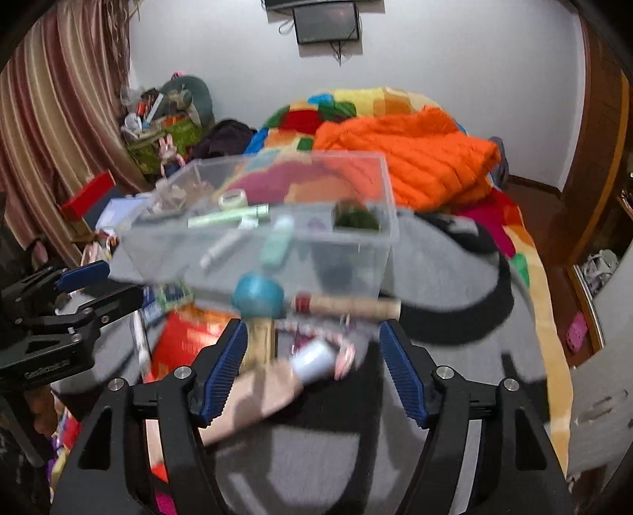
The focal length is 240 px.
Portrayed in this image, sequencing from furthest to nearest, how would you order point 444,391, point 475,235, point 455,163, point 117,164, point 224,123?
1. point 117,164
2. point 224,123
3. point 455,163
4. point 475,235
5. point 444,391

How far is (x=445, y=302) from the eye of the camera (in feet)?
0.614

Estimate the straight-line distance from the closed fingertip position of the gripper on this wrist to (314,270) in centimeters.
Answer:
5.4

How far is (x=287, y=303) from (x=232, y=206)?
0.524ft

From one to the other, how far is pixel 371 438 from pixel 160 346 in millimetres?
158

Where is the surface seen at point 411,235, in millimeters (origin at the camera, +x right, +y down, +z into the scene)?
(105, -29, 241)

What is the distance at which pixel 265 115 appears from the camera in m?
1.571

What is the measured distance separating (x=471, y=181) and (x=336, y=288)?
0.430 m

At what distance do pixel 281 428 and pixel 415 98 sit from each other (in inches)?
39.53

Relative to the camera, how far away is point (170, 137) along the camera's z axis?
991 millimetres

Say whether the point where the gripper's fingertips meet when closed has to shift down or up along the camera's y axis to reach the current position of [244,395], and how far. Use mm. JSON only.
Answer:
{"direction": "down", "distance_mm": 37}

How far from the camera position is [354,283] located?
0.578ft

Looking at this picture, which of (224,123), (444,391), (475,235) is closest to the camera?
(444,391)

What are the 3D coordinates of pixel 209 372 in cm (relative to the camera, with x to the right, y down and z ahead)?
(-3.4, 3.7, 7.2)

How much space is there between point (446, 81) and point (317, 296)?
1790 millimetres

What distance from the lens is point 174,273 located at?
0.217 meters

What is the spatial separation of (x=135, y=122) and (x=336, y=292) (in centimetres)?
215.4

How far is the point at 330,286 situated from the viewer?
183 millimetres

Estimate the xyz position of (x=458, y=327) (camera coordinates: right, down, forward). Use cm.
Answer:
(11.9, 5.2, 16.7)

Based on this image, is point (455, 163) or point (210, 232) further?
point (455, 163)

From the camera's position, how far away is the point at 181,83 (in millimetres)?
1295

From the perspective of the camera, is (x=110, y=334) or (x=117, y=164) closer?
(x=110, y=334)

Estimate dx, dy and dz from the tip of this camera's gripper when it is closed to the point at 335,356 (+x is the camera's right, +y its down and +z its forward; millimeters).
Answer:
(14, 23, 18)

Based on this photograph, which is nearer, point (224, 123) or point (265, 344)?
point (265, 344)

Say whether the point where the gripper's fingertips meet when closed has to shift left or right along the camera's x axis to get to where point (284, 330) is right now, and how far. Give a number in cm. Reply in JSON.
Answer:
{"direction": "left", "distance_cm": 2.2}

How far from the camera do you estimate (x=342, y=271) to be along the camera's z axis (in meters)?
0.169

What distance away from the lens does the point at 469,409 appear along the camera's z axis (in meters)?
0.051
